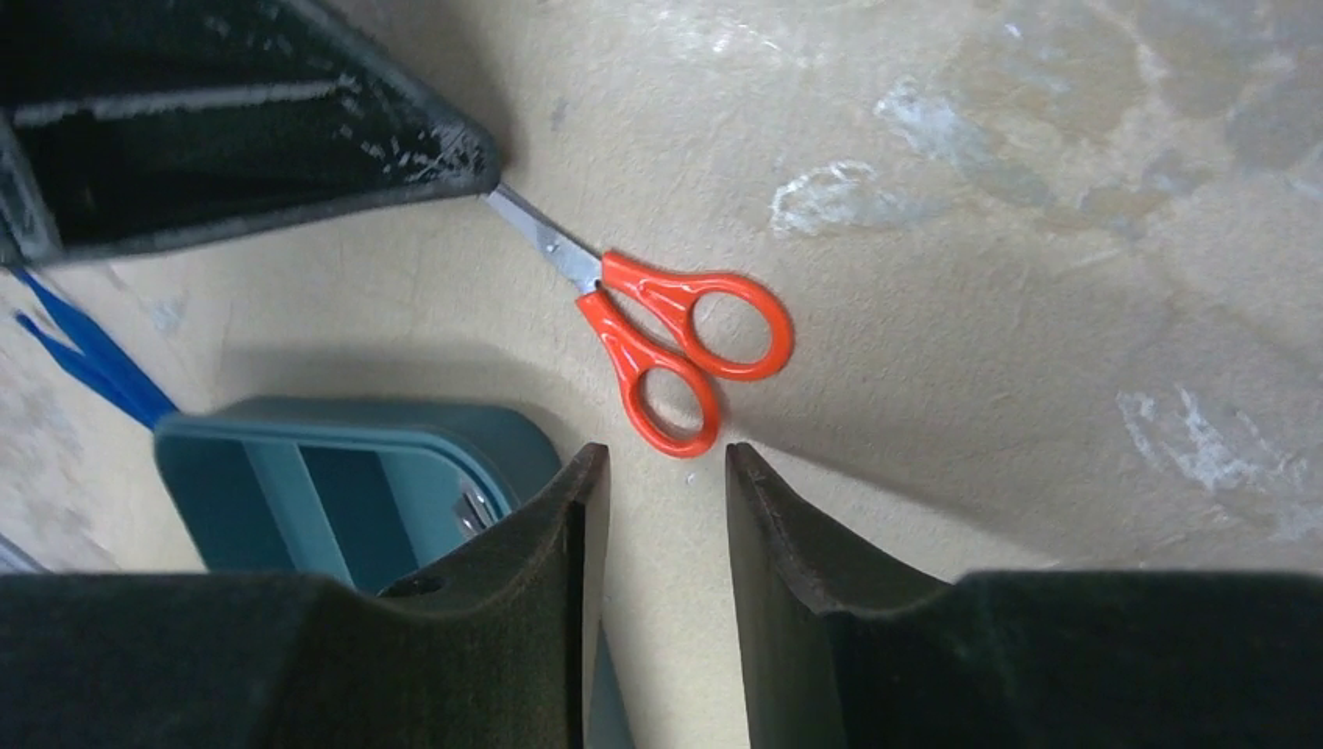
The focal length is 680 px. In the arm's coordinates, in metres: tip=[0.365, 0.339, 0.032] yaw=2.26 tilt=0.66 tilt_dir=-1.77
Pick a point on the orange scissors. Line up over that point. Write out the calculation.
Orange scissors: pixel (668, 292)
Spot straight below the gripper: (698, 424)
Offset right in the picture ~ -0.007 m
Offset up in the picture ~ 0.031 m
Picture right, in the arm's axes = (cos(yaw), sin(yaw)) = (cos(2.26), sin(2.26)) = (-0.636, 0.772)
Picture up, in the arm's axes = (-sin(yaw), cos(yaw)) = (-0.772, -0.636)
Move = offset right * picture right + offset up * picture up = -0.007 * (-0.636, 0.772) + 0.031 * (-0.772, -0.636) = (-0.019, -0.025) m
Target = tip + move = (0.365, 0.339) + (-0.019, -0.025) = (0.346, 0.314) m
Length of the move = sqrt((-0.019)**2 + (-0.025)**2) = 0.031 m
Lined up to begin with (within 0.02 m)? 0.031 >= 0.02, so no
